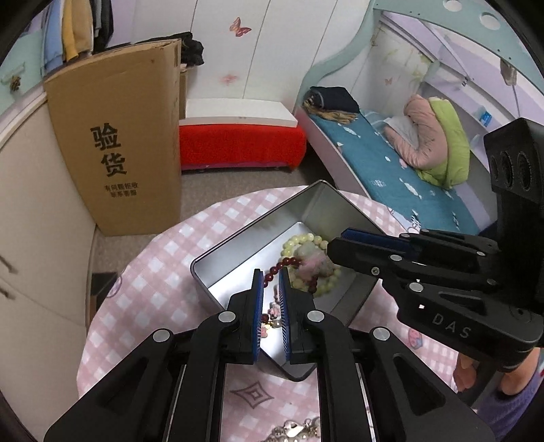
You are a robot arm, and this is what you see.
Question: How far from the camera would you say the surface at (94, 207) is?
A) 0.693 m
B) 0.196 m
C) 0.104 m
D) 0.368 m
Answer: A

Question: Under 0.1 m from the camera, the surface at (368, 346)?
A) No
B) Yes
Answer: B

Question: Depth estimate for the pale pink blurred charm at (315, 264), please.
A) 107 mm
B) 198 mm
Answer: B

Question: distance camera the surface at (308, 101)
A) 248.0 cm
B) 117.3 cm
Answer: B

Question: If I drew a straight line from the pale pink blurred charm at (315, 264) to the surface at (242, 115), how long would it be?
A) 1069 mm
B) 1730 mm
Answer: A

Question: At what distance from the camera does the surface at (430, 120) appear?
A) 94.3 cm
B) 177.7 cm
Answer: A

